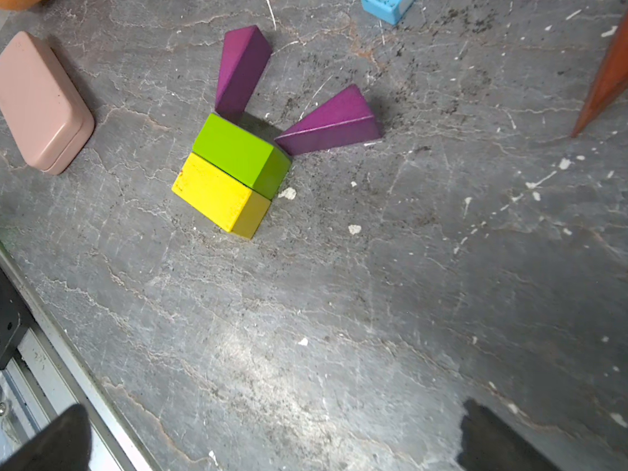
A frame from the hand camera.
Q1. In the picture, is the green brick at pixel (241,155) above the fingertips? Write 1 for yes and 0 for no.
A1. 1

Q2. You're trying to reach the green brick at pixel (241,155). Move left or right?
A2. left

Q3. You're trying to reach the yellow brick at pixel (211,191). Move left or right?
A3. left

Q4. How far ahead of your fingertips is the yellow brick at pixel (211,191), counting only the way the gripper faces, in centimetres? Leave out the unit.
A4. 16.4

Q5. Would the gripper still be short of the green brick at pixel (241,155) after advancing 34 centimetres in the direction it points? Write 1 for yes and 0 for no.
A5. 0

